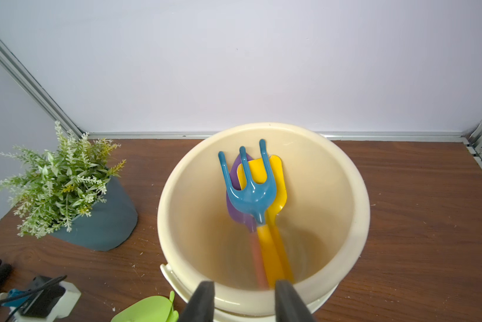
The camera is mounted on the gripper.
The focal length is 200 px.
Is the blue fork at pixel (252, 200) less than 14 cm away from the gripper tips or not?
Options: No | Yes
No
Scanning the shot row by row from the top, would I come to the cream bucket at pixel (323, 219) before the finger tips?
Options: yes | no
yes
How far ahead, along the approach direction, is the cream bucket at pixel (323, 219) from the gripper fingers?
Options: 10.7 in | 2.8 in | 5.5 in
5.5 in
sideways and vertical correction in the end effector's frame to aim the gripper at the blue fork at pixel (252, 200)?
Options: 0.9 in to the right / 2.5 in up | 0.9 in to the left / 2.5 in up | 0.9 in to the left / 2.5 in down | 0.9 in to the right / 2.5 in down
0.9 in to the right / 2.5 in down
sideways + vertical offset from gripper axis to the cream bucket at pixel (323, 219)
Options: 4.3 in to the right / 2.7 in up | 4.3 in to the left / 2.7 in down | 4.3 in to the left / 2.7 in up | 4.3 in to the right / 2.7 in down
4.3 in to the right / 2.7 in down
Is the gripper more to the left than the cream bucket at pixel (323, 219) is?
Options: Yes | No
Yes
